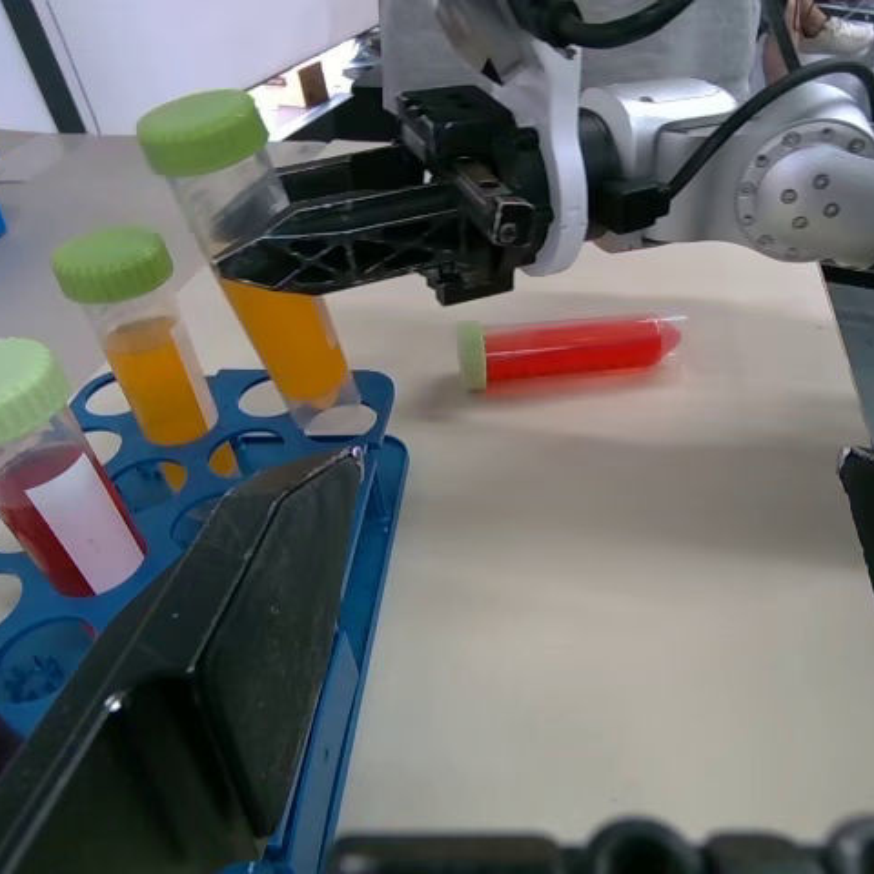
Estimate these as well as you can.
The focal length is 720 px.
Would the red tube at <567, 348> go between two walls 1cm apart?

No

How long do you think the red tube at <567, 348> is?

96mm, roughly.

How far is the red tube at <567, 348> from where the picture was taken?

Somewhere near 346mm.

